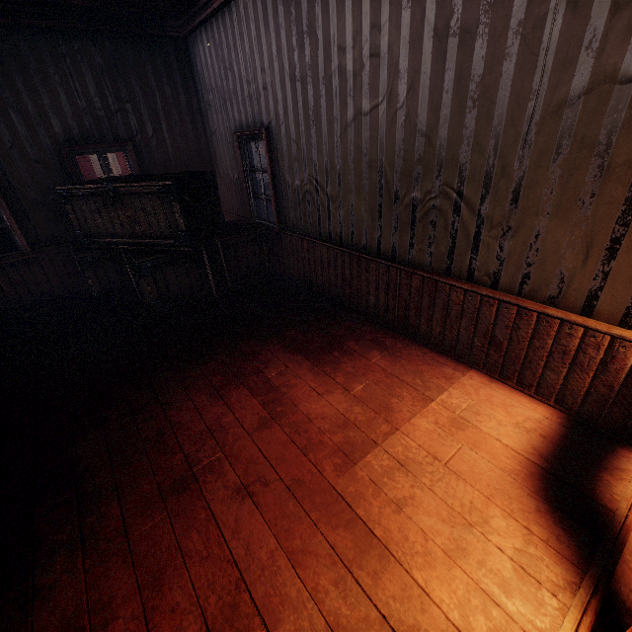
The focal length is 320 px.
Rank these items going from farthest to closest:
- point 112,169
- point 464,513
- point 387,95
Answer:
point 112,169, point 387,95, point 464,513

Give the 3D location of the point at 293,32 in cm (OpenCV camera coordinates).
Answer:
(-25, -317, 352)

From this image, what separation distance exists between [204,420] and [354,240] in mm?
2649

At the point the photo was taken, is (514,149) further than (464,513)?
Yes

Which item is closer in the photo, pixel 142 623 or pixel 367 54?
pixel 142 623

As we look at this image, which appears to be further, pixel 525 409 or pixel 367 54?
pixel 367 54

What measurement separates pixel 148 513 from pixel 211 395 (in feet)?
3.71

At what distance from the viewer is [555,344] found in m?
2.50

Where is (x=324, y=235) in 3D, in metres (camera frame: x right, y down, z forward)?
(0.12, -1.12, 4.41)

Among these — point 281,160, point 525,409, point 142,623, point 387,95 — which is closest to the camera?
point 142,623

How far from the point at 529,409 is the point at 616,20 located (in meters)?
2.60

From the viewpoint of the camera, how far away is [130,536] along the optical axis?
2059 millimetres

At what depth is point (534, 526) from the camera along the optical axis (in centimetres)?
193

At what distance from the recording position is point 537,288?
2.49 m

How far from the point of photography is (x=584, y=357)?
93.5 inches

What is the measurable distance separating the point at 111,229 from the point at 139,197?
2.74 feet

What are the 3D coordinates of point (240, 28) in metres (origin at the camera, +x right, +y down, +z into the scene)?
(-1.01, -3.85, 4.23)

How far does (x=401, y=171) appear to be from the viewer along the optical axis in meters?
3.08

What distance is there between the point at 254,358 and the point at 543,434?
2774mm

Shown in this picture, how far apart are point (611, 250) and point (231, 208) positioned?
6.10 m

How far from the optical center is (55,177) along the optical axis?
513cm

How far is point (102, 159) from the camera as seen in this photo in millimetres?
5422

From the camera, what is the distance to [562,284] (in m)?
2.35
